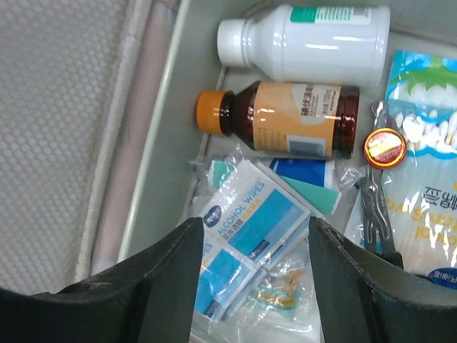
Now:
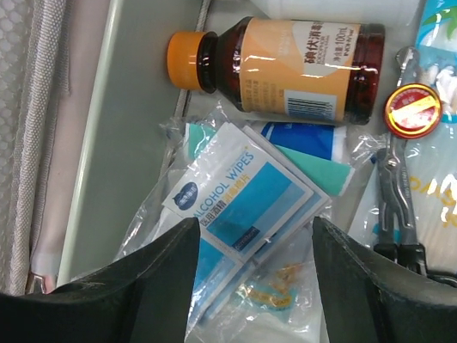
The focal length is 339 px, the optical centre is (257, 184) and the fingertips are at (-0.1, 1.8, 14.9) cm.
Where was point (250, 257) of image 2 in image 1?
[262, 264]
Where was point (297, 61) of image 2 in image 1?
[296, 114]
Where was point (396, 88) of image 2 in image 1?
[371, 131]
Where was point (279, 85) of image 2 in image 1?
[283, 131]
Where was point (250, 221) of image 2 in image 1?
[262, 235]
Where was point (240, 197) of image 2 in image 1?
[254, 216]
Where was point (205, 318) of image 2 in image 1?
[226, 316]
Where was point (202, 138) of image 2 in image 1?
[225, 171]
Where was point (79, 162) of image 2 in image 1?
[132, 191]
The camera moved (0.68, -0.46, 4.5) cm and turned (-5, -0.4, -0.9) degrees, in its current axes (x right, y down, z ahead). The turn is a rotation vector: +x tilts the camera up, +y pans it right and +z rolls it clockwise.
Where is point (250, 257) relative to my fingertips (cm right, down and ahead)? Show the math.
In image 1: (262, 264)
Lens distortion: small
Corrected for the turn = (262, 264) rotated by (5, 0.4, 0.9) degrees = (263, 233)
Parallax in y = 233 − 257 = -24 px
Pixels from centre = 233 − 184 = 49 px
Depth = (focal length × move down − pixels from centre × move ahead) / parallax = (339 × (-0.46) − 49 × 4.5) / (-24) = (-155.94 − 220.5) / (-24) = -376.44 / (-24) = 15.7 cm
Right of the camera = (x − centre x) × depth / focal length = (250 − 257) × 15.7 / 339 = -0.3 cm
Down from the camera = (y − centre y) × depth / focal length = (257 − 184) × 15.7 / 339 = 3.4 cm
Offset = (right, down, depth) − fingertips = (-0.3, 3.4, 15.7) − (-0.1, 1.8, 14.9) = (-0.2, 1.6, 0.8) cm
Is that point where the fingertips would close? maybe
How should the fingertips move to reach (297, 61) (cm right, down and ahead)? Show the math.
In image 1: (296, 114)
Lens distortion: small
Corrected for the turn = (296, 114) rotated by (5, 0.4, 0.9) degrees = (301, 83)
Parallax in y = 83 − 61 = 22 px
Pixels from centre = 83 − 184 = -101 px
Depth = (focal length × move down − pixels from centre × move ahead) / parallax = (339 × (-0.46) − (-101) × 4.5) / 22 = (-155.94 − (-454.5)) / 22 = 298.56 / 22 = 13.6 cm
Right of the camera = (x − centre x) × depth / focal length = (297 − 257) × 13.6 / 339 = 1.6 cm
Down from the camera = (y − centre y) × depth / focal length = (61 − 184) × 13.6 / 339 = -4.9 cm
Offset = (right, down, depth) − fingertips = (1.6, -4.9, 13.6) − (-0.1, 1.8, 14.9) = (1.7, -6.7, -1.3) cm
Is that point where the fingertips would close? no
